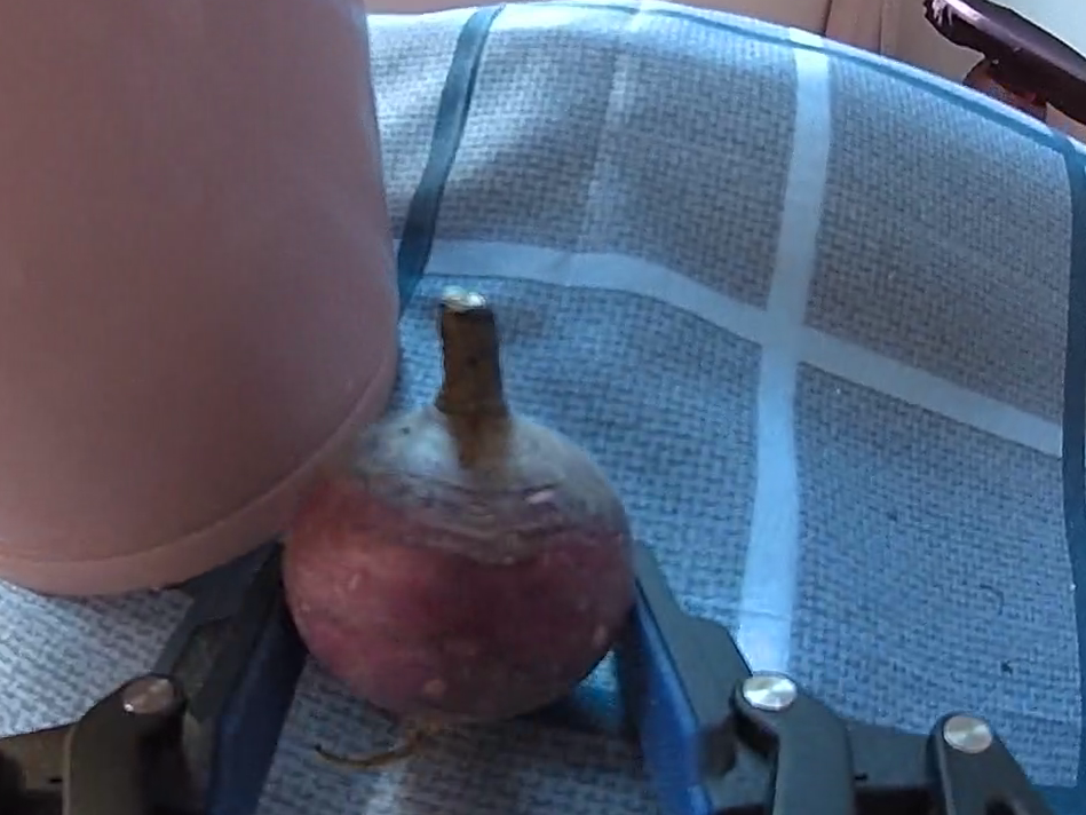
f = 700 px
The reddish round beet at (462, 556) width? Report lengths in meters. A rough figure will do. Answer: 0.04 meters
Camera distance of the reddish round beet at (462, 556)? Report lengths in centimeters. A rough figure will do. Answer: 8 centimeters
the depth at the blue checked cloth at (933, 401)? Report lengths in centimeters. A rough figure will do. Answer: 16 centimeters
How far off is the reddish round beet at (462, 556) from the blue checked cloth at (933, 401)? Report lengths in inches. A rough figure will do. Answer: 6 inches
